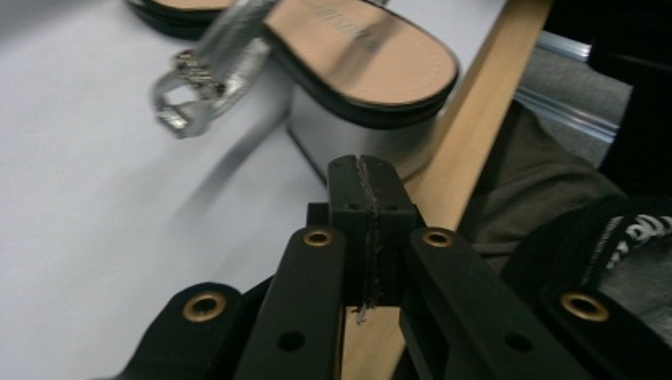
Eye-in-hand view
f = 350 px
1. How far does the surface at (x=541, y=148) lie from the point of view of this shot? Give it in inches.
About 12.2 inches
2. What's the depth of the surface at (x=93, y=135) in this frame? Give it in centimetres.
About 15.7 centimetres
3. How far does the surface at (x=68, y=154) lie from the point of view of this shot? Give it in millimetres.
About 150 millimetres
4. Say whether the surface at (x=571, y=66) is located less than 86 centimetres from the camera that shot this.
No
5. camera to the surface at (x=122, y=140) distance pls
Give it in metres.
About 0.156 metres
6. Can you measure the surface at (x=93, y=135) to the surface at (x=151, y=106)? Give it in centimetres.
About 2.8 centimetres
